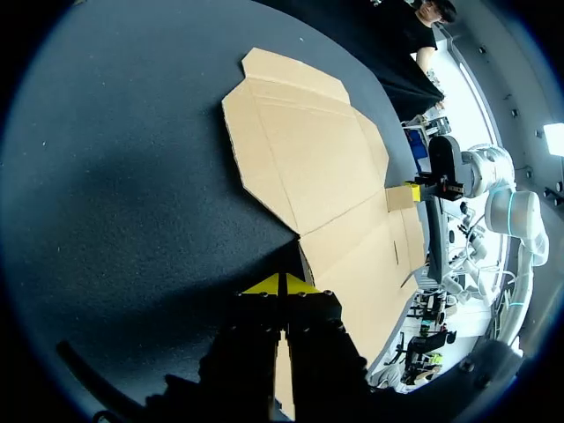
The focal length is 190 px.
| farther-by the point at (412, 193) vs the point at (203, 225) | 5.3 in |
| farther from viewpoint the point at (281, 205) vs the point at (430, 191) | the point at (430, 191) |
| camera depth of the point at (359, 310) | 6.7 in |
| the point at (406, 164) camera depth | 16.6 in |
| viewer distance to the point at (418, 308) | 56.8 in |
